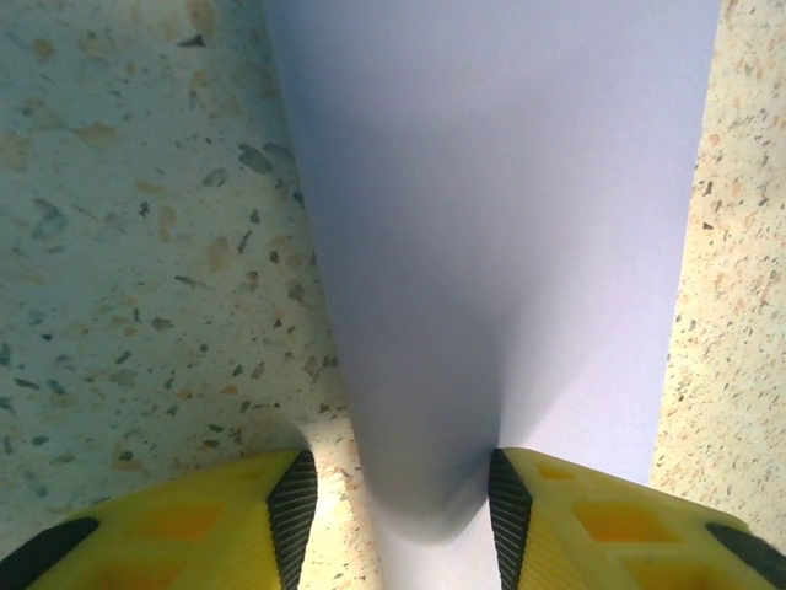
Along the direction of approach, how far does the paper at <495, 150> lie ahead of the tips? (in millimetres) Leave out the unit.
18
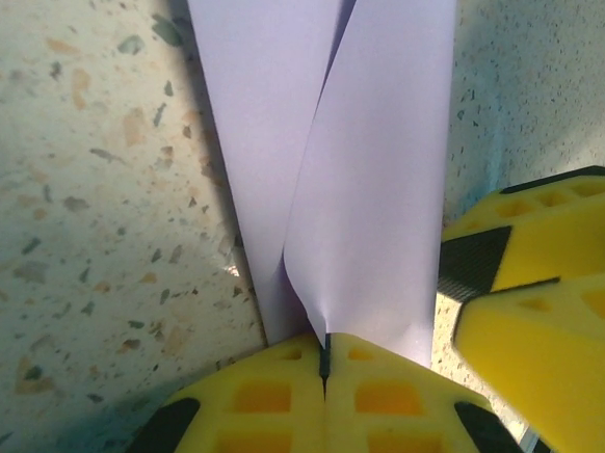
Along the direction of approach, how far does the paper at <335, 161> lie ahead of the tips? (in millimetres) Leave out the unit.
12
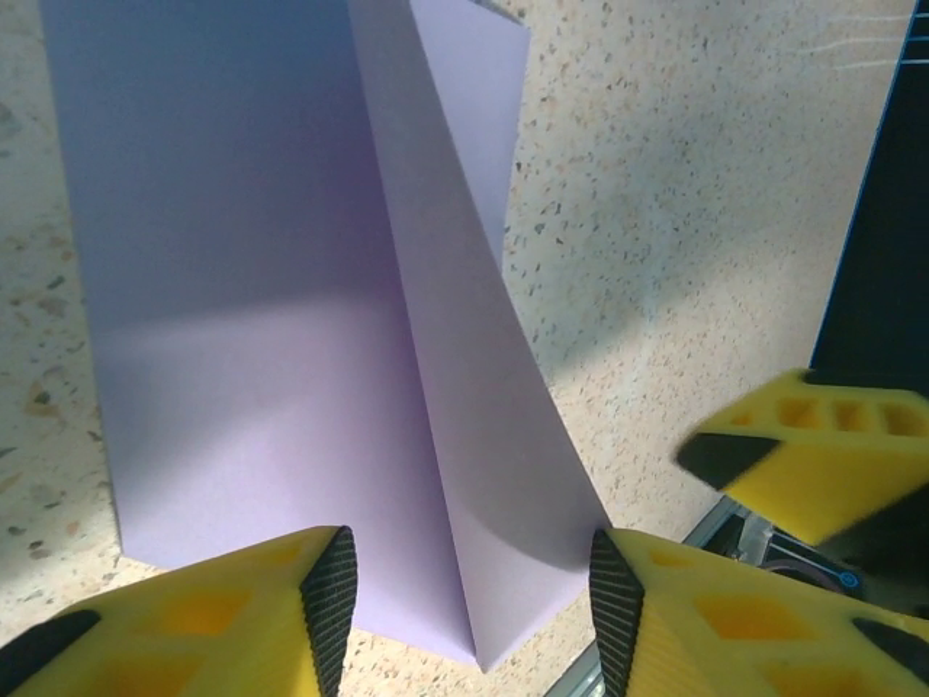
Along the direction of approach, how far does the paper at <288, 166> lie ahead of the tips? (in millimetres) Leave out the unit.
34
